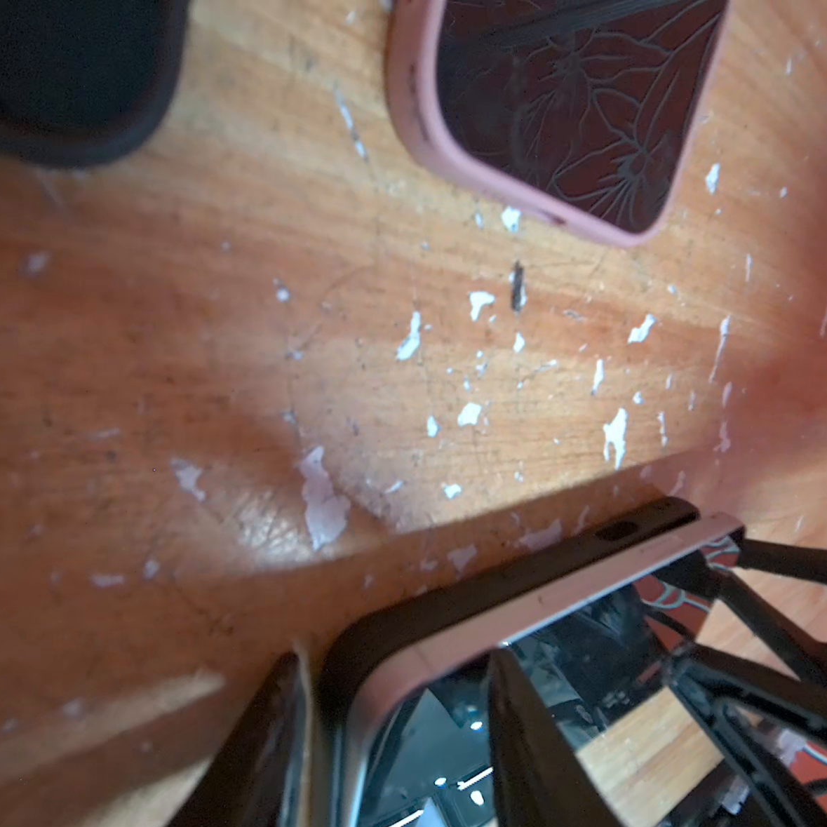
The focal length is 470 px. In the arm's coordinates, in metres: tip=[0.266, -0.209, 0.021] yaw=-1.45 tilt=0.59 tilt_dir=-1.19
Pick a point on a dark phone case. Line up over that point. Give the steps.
Dark phone case: at (402, 623)
Spot straight below the gripper: (384, 677)
Gap right in the image ≈ 0.006 m
Gap up in the image ≈ 0.007 m
Image right, in the arm's axes = (cos(yaw), sin(yaw)) = (cos(-1.45), sin(-1.45)) = (0.121, -0.993)
Image up, in the arm's axes = (-sin(yaw), cos(yaw)) = (0.993, 0.121)
Move = gap right × image right + gap up × image up = 0.006 × (0.121, -0.993) + 0.007 × (0.993, 0.121) = (0.008, -0.005) m
Goal = tip + move = (0.266, -0.209) + (0.008, -0.005) = (0.274, -0.214) m
Length of the move = √(0.008² + (-0.005)²) = 0.009 m
Lined up before moving (within 0.02 m)? 0.009 < 0.02, so yes
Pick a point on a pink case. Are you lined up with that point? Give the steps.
Pink case: at (445, 165)
Spot straight below the gripper: (384, 677)
Gap right in the image ≈ 0.014 m
Gap up in the image ≈ 0.089 m
Image right, in the arm's axes = (cos(yaw), sin(yaw)) = (cos(-1.45), sin(-1.45)) = (0.121, -0.993)
Image up, in the arm's axes = (-sin(yaw), cos(yaw)) = (0.993, 0.121)
Move = gap right × image right + gap up × image up = 0.014 × (0.121, -0.993) + 0.089 × (0.993, 0.121) = (0.090, -0.003) m
Goal = tip + move = (0.266, -0.209) + (0.090, -0.003) = (0.356, -0.212) m
Length of the move = √(0.090² + (-0.003)²) = 0.090 m
Lined up (within 0.02 m)? 0.090 ≥ 0.02, so no
